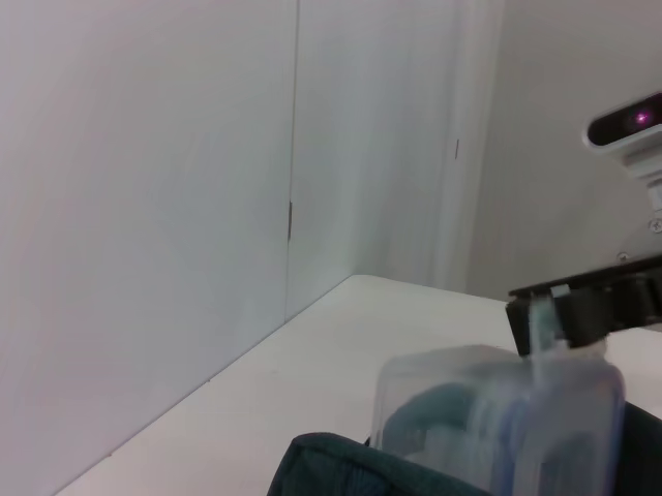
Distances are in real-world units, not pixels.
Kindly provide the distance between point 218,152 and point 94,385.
0.212m
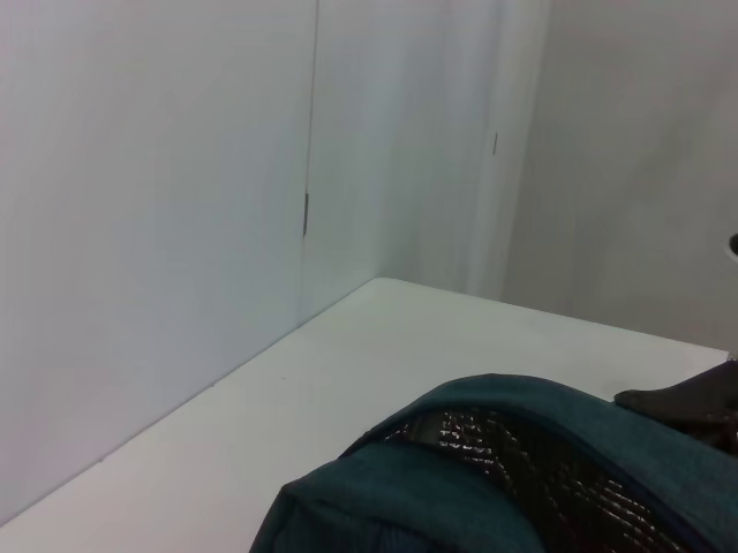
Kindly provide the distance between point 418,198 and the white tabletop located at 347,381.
0.422m
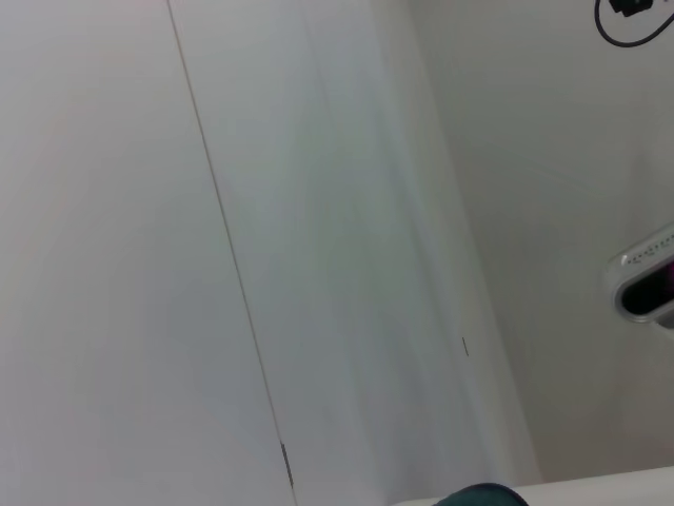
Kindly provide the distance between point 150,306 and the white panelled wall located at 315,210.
0.371m
